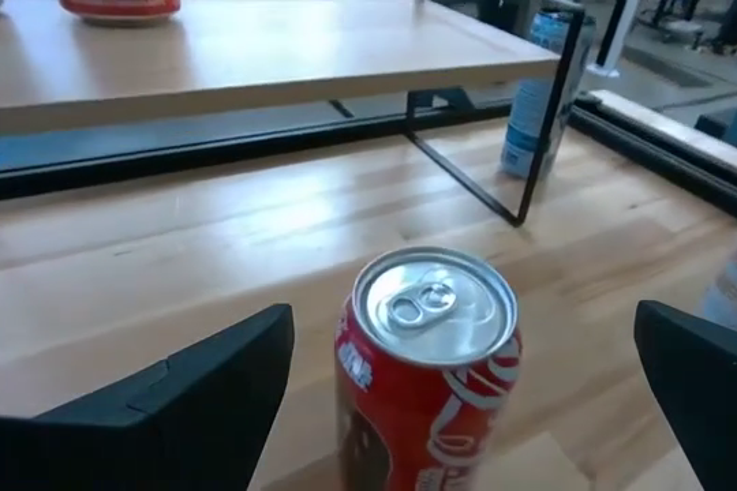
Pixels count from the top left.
remaining stroke from the gripper tips to the can at pixel <427, 340> (centimeters): 2.0
sideways alignment to the can at pixel <427, 340> (centimeters): left by 0.9
Cam view up-or-down from the gripper's centerline for the can at pixel <427, 340>: down
